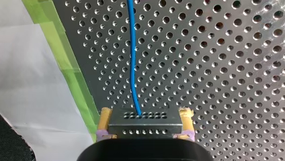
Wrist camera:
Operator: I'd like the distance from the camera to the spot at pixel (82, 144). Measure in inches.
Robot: 18.1 inches
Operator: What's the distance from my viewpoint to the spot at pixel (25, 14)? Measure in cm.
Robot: 31.1 centimeters
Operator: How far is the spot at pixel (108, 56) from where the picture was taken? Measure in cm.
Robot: 30.9 centimeters
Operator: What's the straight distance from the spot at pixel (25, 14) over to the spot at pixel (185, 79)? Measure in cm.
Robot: 26.3 centimeters
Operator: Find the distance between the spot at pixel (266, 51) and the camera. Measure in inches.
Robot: 9.6 inches
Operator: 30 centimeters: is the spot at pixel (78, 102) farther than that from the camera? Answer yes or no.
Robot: yes
